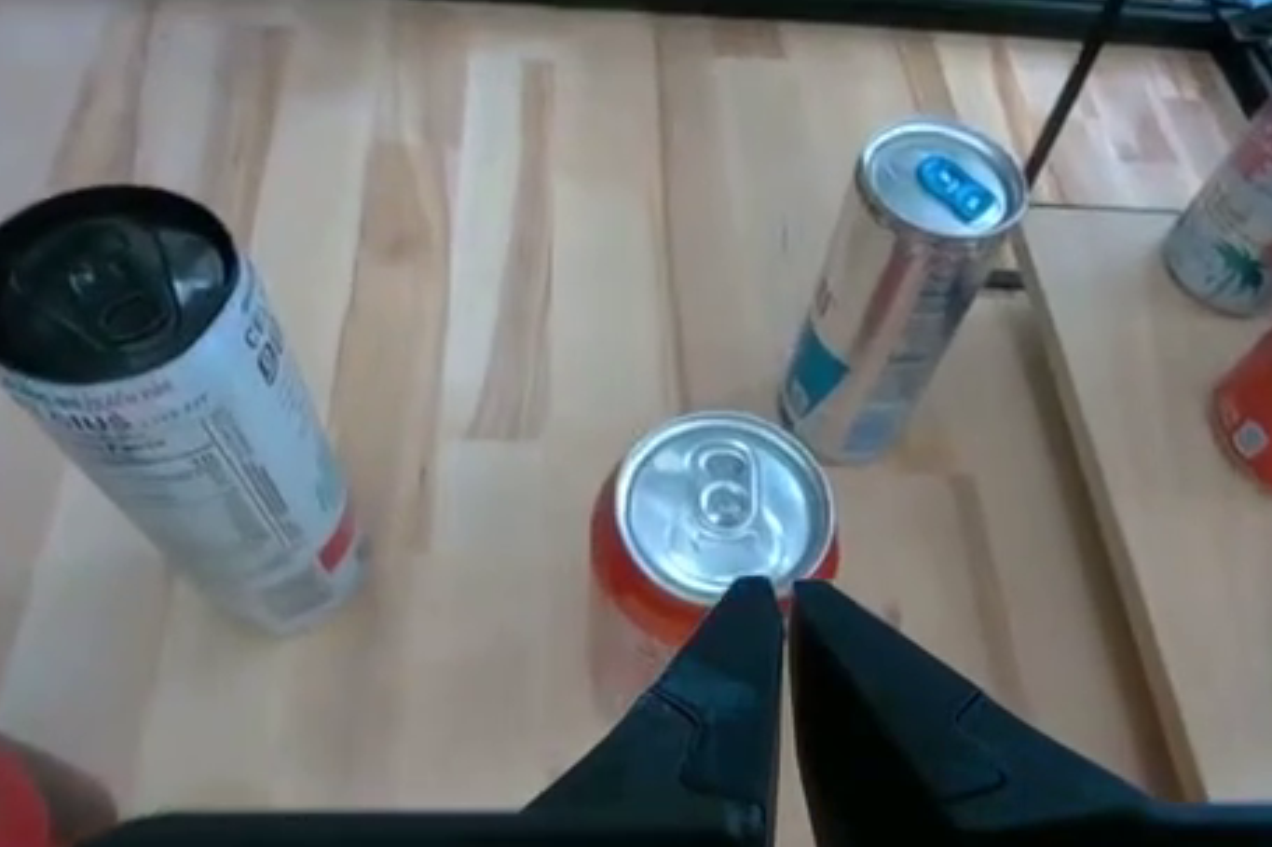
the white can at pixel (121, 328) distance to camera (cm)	19.0
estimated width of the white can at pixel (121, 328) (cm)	5.8
